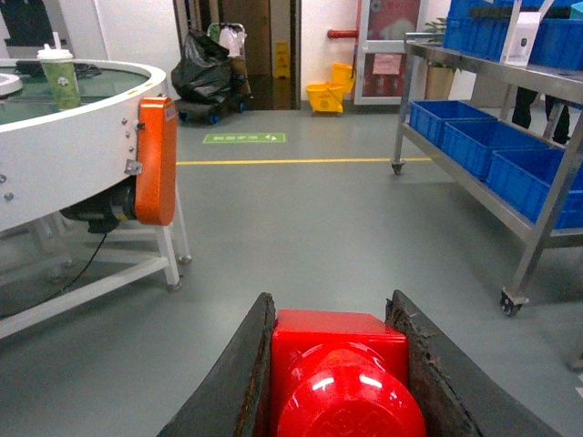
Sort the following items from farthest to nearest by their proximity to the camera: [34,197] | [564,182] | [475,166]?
[475,166]
[564,182]
[34,197]

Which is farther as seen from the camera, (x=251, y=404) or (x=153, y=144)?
(x=153, y=144)

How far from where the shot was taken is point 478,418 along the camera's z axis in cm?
6.3

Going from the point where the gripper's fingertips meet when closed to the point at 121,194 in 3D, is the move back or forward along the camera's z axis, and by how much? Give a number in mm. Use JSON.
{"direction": "forward", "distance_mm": 1143}

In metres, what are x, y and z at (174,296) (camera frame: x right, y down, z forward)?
(-0.542, 0.304, 1.620)

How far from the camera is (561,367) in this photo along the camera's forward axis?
1310 mm

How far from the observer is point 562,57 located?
4.890 ft

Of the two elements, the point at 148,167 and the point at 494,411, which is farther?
the point at 148,167

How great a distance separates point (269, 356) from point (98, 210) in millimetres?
1371

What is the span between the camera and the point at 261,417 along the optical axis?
0.076 m

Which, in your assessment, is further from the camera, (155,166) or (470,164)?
(470,164)

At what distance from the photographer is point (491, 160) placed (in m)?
1.676

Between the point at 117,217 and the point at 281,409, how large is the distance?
1.359 metres

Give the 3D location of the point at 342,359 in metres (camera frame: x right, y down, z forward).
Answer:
(0.009, 0.027, 0.074)

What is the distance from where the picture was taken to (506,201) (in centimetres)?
154.7

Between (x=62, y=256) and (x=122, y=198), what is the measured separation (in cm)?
60.3

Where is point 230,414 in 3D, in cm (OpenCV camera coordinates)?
(-1.1, 3.1, 6.1)

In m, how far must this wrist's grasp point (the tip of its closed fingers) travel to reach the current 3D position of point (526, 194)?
1.610

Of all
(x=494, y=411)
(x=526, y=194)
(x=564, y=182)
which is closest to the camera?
(x=494, y=411)

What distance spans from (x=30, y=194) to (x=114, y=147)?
0.918 ft

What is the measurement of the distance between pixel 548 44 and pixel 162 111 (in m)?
1.595

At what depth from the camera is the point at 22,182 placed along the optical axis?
3.034 ft

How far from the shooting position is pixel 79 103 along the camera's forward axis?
1164mm

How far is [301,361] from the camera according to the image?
0.079 metres

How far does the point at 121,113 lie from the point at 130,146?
0.107 metres

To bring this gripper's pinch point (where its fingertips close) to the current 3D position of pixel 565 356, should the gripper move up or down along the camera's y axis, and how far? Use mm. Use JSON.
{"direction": "down", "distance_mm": 454}

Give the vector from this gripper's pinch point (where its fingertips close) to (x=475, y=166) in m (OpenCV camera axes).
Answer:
(0.857, -0.323, 1.659)
